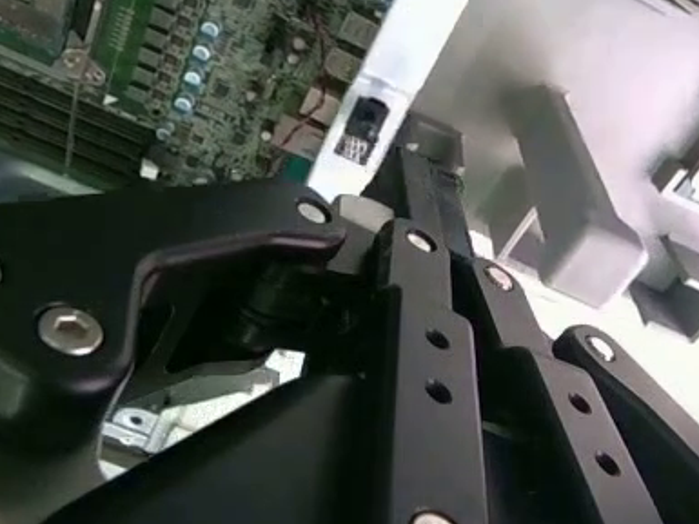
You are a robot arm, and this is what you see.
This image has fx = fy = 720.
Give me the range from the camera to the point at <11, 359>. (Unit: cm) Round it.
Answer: 7 centimetres
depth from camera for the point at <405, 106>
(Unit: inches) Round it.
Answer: 8 inches
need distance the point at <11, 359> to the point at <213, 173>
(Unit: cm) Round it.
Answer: 32 centimetres
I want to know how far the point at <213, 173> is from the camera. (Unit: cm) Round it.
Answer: 38 centimetres
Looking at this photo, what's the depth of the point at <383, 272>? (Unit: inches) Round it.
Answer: 4 inches
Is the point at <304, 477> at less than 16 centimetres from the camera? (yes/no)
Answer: yes
